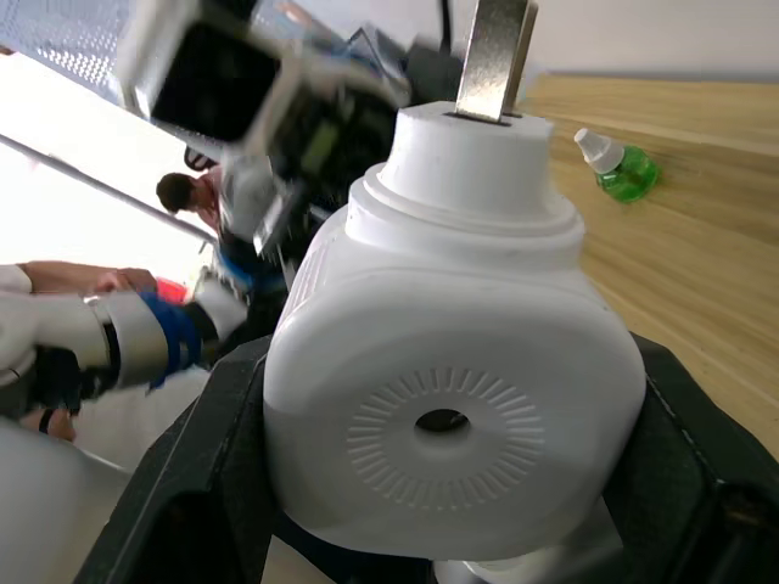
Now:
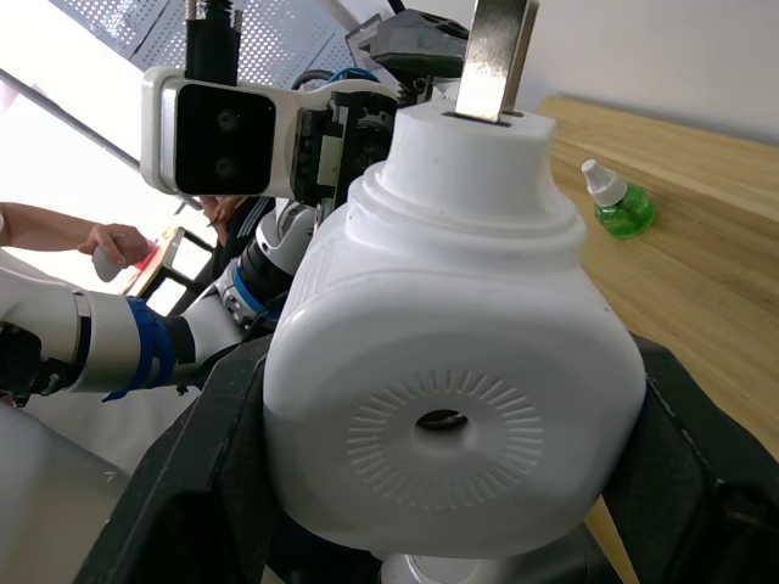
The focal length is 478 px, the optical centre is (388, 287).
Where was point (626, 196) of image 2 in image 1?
[624, 159]
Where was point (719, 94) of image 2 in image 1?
[703, 40]
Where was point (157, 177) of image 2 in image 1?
moved
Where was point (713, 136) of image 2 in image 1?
[705, 85]
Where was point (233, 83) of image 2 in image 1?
moved
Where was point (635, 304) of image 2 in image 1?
[650, 265]
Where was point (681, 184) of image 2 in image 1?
[679, 138]
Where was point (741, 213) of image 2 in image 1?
[744, 156]
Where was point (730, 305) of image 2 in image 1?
[746, 250]
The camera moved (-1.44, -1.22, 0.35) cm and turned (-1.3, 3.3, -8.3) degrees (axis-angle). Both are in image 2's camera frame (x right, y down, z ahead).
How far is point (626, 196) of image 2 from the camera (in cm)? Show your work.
In image 1: (624, 159)
Lens distortion: small
With the camera's turn undone = (624, 159) rotated by (1.3, -3.3, 8.3) degrees = (608, 184)
Shift in x = 608 - 626 = -18 px
Pixels from centre = 608 - 388 = 220 px
Depth = (focal length * move right - pixels from centre * move ahead) / shift = (478 * (-1.44) - 220 * 0.35) / (-18) = (-688.32 - 77) / (-18) = -765.32 / (-18) = 42.5 cm
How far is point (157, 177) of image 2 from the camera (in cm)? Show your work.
In image 1: it moved, so can't triangulate
Depth by eye ≈ 17.6 cm
